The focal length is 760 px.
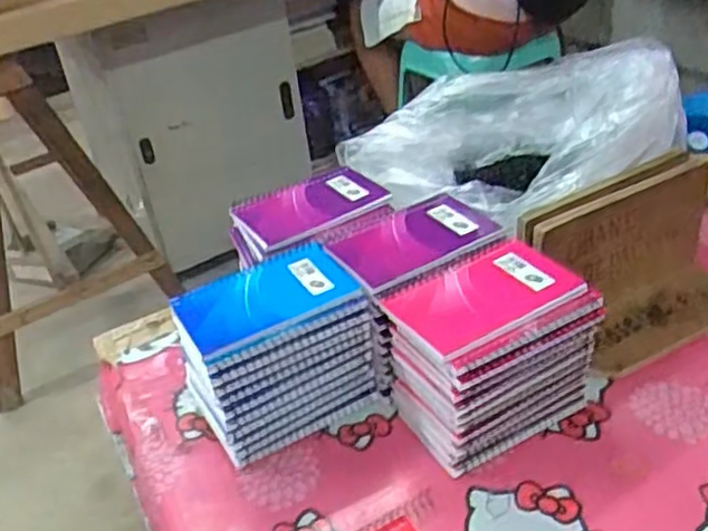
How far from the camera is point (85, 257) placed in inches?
88.25

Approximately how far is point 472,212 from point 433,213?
0.034m

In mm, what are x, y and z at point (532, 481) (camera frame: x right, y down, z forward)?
(131, 159, 559)

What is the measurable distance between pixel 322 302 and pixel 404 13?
47.38 inches

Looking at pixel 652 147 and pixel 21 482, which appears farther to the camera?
pixel 21 482

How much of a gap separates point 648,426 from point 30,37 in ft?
4.293

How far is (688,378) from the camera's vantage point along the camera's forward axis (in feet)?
2.036

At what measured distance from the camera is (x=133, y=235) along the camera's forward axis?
1.837 meters

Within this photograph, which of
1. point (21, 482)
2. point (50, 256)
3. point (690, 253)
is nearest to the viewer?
point (690, 253)

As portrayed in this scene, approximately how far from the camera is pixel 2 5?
1362 mm

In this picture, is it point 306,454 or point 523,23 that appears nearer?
point 306,454

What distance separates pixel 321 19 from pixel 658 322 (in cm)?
145.6

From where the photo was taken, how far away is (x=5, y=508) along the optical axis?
150.3 centimetres

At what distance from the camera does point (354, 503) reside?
558 millimetres

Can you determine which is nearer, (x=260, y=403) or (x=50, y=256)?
(x=260, y=403)

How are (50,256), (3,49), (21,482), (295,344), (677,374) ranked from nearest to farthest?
1. (295,344)
2. (677,374)
3. (3,49)
4. (21,482)
5. (50,256)

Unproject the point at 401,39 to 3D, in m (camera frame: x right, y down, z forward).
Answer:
(0.107, -0.512, 1.718)

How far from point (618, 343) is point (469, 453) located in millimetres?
178

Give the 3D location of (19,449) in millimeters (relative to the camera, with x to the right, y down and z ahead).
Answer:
(-710, 390, 1610)

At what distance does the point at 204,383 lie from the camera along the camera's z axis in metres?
0.553

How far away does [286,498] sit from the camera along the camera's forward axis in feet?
1.887

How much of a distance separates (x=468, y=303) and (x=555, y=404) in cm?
11.1

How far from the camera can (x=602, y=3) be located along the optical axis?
2043 mm
